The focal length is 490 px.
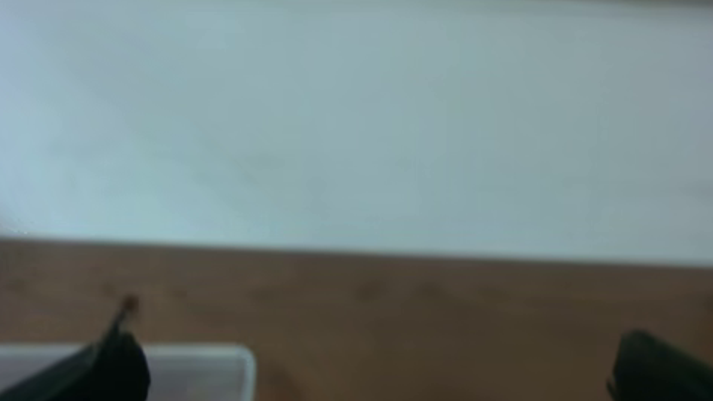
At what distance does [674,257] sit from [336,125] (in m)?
0.540

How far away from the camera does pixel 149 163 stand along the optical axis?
26.16 inches

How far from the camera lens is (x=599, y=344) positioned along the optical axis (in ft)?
1.878

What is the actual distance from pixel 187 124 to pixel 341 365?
35.5 centimetres

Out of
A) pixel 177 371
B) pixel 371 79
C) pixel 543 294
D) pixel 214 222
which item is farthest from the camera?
pixel 214 222

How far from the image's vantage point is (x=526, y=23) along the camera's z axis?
0.556 m

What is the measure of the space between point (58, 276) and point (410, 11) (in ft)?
1.854

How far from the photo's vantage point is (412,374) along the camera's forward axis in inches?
20.84

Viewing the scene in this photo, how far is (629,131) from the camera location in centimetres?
61.8

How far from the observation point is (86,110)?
0.633 metres

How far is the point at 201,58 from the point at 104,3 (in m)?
0.121

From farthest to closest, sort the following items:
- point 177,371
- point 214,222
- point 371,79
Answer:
point 214,222
point 371,79
point 177,371

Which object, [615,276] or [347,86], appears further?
[615,276]

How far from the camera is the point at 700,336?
1.925 feet

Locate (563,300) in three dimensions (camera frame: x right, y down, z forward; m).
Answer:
(0.275, 0.133, 0.640)

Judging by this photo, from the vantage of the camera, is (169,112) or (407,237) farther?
(407,237)

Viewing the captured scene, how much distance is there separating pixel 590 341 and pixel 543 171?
0.732 feet

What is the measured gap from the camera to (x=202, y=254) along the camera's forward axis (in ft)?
2.332

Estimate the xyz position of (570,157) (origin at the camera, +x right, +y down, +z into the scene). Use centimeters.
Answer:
(28.5, -5.7, 63.7)

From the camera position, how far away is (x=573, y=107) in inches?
23.79

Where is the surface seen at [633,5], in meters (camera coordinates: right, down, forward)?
(0.320, -0.225, 0.543)

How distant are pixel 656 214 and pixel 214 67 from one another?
63.1 centimetres
